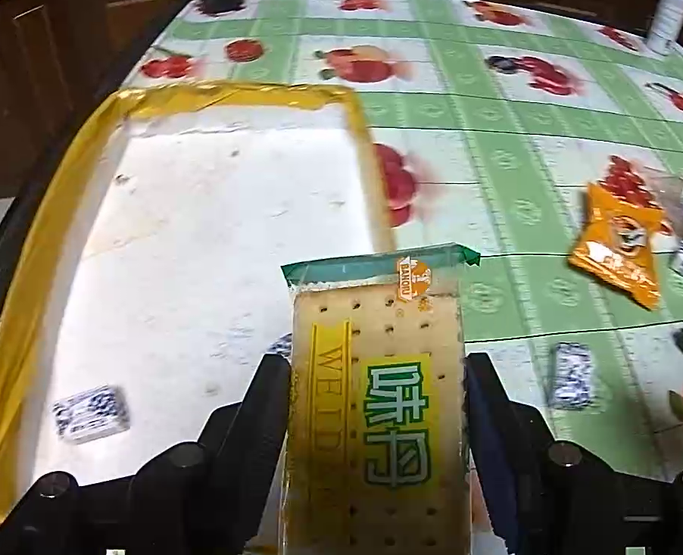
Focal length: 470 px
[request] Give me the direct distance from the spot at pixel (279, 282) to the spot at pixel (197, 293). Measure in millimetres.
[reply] approx. 46 mm
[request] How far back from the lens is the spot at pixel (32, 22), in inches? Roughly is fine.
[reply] approx. 39 in
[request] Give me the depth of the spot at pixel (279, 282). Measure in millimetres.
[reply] approx. 255 mm
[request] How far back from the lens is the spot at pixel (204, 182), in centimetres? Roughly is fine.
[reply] approx. 30 cm
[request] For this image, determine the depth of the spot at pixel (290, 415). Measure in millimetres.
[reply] approx. 117 mm
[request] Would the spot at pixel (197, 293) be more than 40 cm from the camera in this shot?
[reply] no
